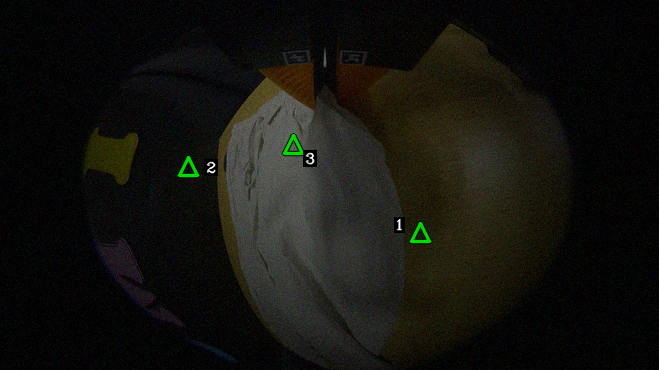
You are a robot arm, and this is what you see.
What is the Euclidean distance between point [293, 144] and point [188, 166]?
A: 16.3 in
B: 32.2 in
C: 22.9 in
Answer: A
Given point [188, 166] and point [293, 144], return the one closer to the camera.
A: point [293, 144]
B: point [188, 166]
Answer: A
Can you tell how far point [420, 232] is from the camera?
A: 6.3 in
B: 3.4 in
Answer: B
